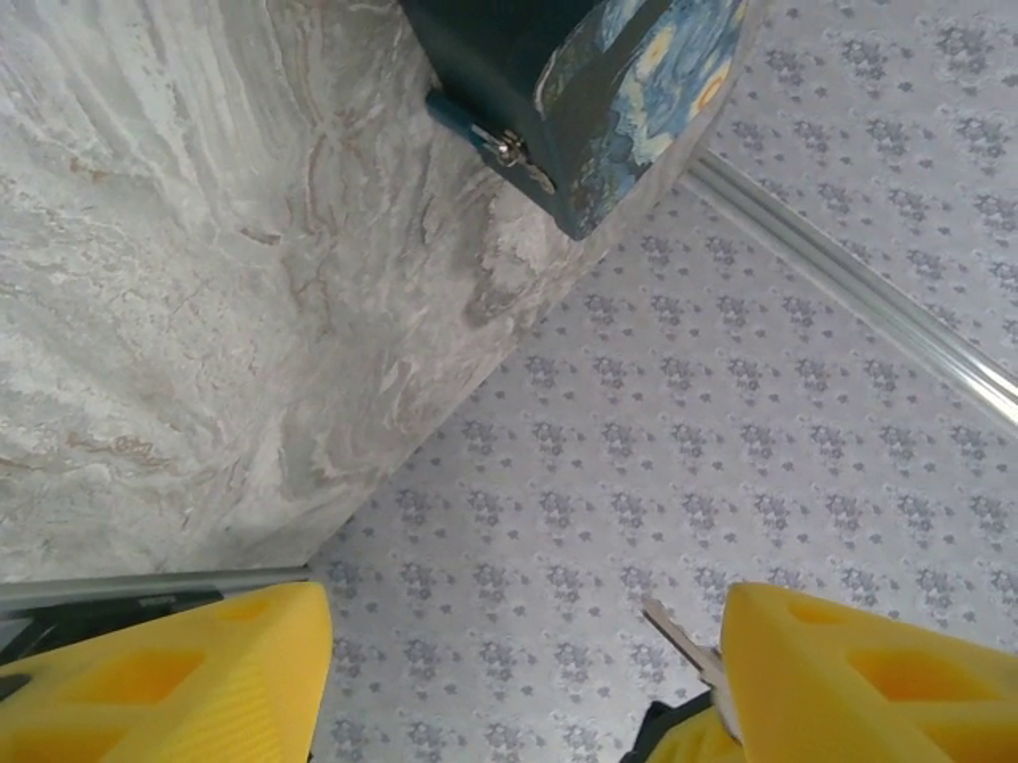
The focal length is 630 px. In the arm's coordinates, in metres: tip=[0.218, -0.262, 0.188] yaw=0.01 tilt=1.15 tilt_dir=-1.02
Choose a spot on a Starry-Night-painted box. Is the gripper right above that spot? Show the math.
Starry-Night-painted box: pixel (570, 91)
Spot straight below the gripper: left of the image
Error right in the image ≈ 0.132 m
Error up in the image ≈ -0.089 m
Image right, in the arm's axes = (cos(yaw), sin(yaw)) = (cos(0.01), sin(0.01)) = (1.000, 0.010)
Image up, in the arm's axes = (-sin(yaw), cos(yaw)) = (-0.010, 1.000)
Move = error right × image right + error up × image up = 0.132 × (1.000, 0.010) + (-0.089) × (-0.010, 1.000) = (0.133, -0.088) m
Goal = tip + move = (0.218, -0.262) + (0.133, -0.088) = (0.351, -0.350) m
Distance to move = √(0.133² + (-0.088)²) = 0.159 m
Lined up (within 0.02 m)? 0.159 ≥ 0.02, so no
